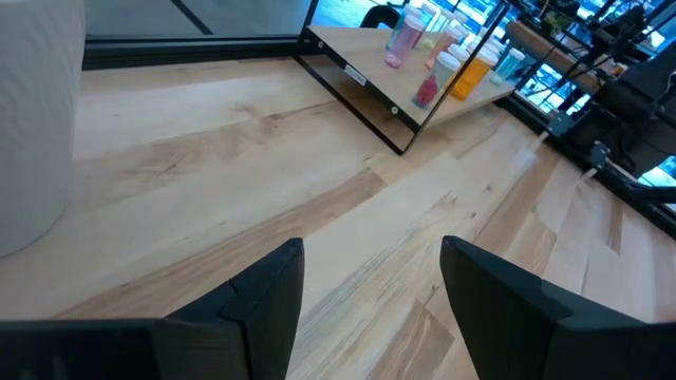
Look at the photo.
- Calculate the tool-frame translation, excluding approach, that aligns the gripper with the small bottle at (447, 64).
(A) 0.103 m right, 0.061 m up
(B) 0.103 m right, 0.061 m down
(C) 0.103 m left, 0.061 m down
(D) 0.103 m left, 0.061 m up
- (A) 0.103 m right, 0.061 m up
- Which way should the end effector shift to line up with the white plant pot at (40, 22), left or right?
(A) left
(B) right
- (A) left
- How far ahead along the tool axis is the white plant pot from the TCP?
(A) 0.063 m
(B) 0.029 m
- (B) 0.029 m
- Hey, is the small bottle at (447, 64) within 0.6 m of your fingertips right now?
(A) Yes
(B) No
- (A) Yes
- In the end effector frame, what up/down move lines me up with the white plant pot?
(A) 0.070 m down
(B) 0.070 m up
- (B) 0.070 m up
